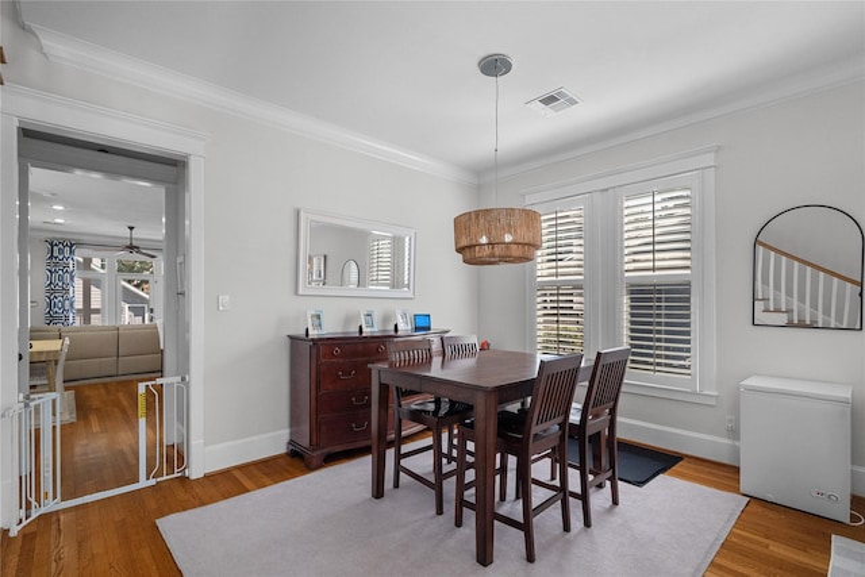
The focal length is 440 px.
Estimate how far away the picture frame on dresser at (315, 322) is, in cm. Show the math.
Opposite edges: (314, 309), (315, 335)
Actual span ~ 21.6 cm
Span in the image = sqrt((315 - 314)**2 + (335 - 309)**2) = 26 px
Distance from the camera = focal length * actual span / span in the image = 440 * 21.6 / 26 = 365.5 cm
